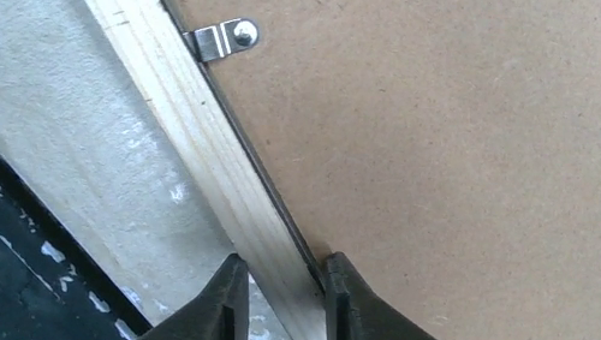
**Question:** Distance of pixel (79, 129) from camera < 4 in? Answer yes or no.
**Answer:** No.

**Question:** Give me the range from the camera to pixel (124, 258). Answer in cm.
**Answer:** 15.5 cm from the camera.

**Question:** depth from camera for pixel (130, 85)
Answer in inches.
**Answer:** It's about 5.5 in away.

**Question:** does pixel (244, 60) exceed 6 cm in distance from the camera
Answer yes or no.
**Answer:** Yes.

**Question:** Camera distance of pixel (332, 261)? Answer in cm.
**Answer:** Close to 13.2 cm.

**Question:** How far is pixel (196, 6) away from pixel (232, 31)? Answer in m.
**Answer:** ~0.011 m

